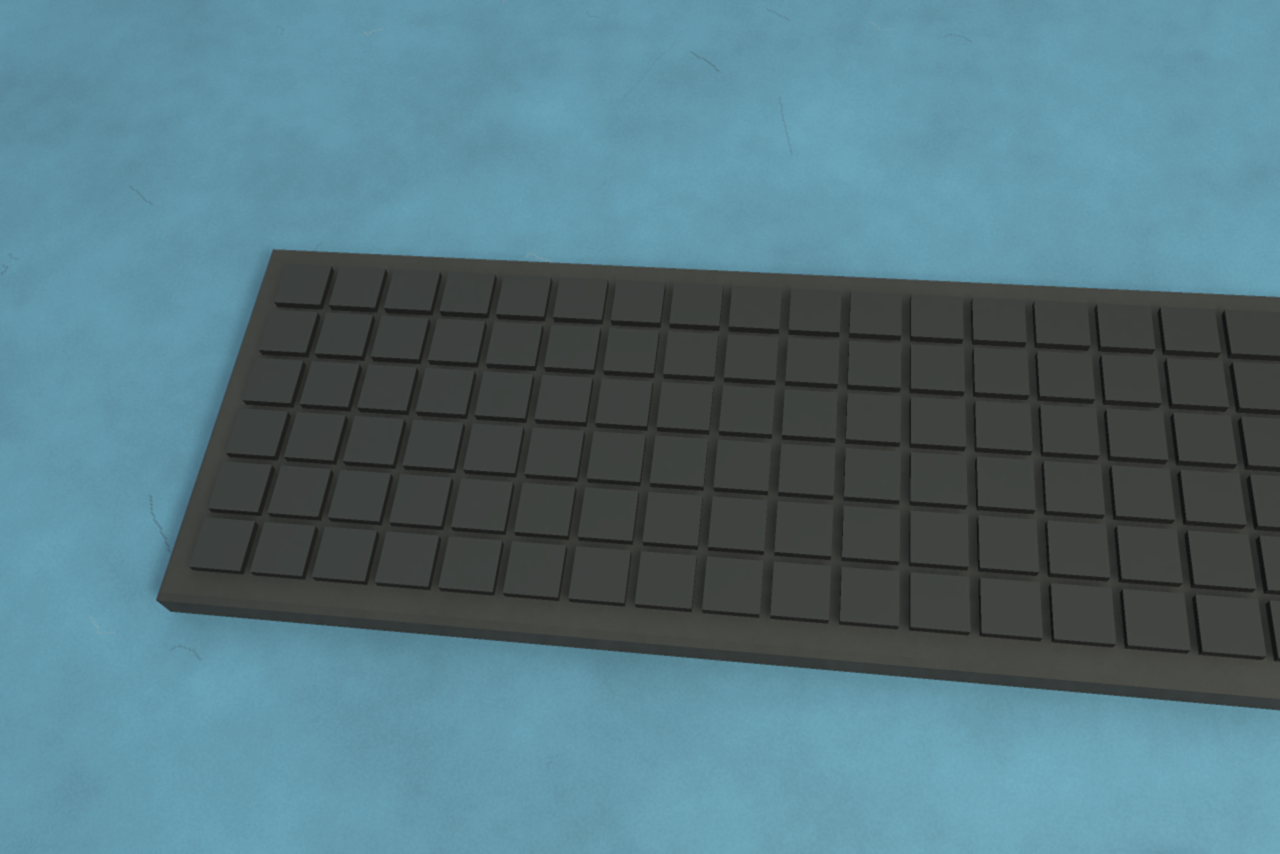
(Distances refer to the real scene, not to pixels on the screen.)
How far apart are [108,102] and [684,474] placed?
29.4 centimetres

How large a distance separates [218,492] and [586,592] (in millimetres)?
119

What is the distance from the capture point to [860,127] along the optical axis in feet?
1.387

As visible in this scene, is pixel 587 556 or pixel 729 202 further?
pixel 729 202

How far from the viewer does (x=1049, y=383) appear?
0.346m

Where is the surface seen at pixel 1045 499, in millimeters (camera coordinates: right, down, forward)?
(116, 21, 328)

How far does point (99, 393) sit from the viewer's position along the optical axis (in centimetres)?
39.1

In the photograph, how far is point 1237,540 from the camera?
0.317m

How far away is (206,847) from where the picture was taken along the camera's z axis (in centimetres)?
31.5

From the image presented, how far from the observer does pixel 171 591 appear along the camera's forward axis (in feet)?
1.108

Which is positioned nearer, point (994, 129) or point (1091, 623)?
point (1091, 623)

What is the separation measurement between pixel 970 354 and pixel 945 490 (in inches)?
1.97

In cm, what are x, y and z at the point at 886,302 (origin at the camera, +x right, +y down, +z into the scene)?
(7.8, -4.0, 36.4)

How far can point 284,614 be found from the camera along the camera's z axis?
336 millimetres

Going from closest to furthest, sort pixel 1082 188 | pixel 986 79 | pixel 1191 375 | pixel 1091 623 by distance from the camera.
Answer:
pixel 1091 623
pixel 1191 375
pixel 1082 188
pixel 986 79

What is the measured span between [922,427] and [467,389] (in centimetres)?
14.0

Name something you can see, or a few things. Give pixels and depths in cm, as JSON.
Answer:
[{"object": "keyboard", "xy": [755, 471], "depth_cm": 33.9}]

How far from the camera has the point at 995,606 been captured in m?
0.313
